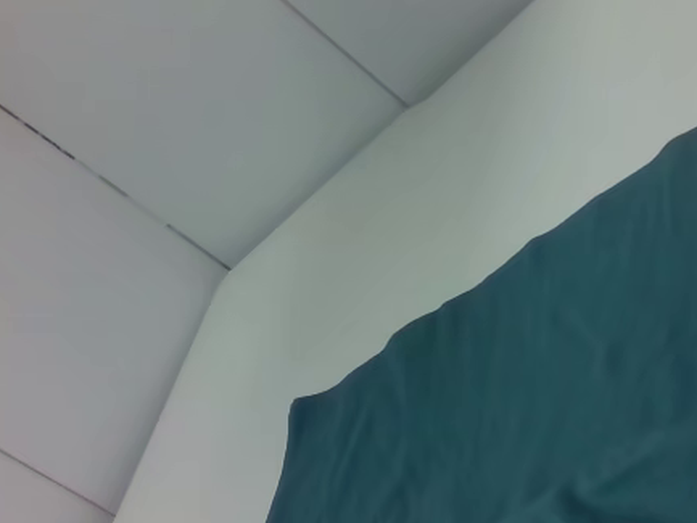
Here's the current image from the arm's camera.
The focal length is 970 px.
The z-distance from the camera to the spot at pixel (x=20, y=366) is 43.6 inches.
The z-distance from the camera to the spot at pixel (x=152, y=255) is 50.8 inches.
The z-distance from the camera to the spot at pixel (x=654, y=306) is 19.0 inches.
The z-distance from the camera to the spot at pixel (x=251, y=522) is 29.1 inches.
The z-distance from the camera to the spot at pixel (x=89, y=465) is 43.2 inches.
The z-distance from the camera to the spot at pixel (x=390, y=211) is 36.4 inches.
